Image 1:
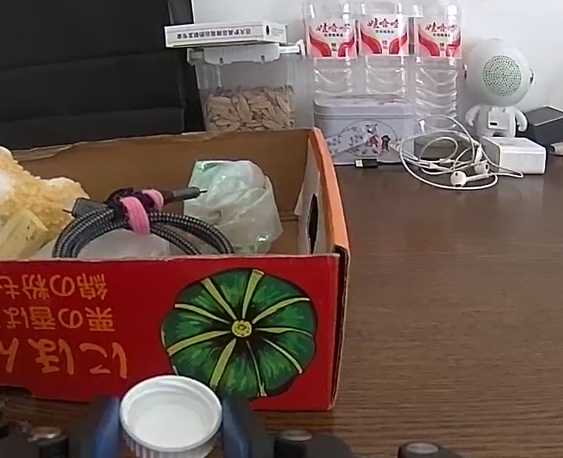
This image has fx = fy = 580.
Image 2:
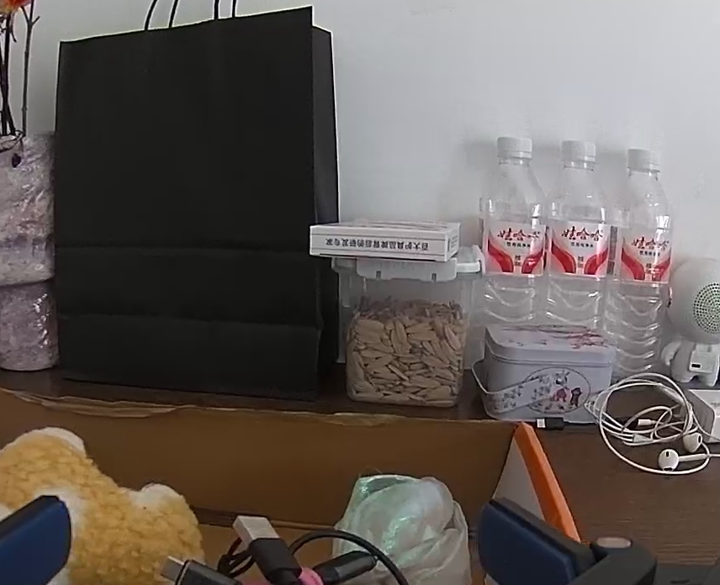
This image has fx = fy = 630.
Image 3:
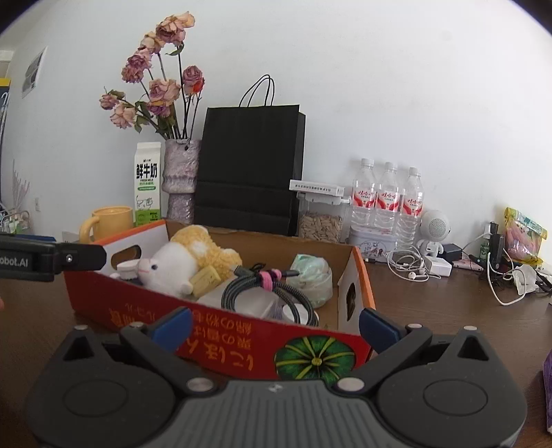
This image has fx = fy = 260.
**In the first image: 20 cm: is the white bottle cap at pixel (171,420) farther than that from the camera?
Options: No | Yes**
No

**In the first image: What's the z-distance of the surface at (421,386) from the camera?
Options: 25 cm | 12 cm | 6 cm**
25 cm

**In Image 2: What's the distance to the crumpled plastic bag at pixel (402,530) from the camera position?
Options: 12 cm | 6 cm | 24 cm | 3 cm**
24 cm

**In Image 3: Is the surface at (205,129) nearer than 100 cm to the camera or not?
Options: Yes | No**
Yes

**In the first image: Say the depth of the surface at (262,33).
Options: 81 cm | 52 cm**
52 cm

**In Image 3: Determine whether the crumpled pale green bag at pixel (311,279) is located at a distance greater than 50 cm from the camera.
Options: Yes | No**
No

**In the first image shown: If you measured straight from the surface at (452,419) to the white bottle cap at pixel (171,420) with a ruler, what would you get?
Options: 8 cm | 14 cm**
14 cm

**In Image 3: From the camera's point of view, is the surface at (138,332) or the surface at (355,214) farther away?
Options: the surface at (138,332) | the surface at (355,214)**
the surface at (355,214)

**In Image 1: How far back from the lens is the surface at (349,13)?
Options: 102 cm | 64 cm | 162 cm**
64 cm

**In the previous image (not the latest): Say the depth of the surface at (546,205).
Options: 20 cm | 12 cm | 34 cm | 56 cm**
56 cm

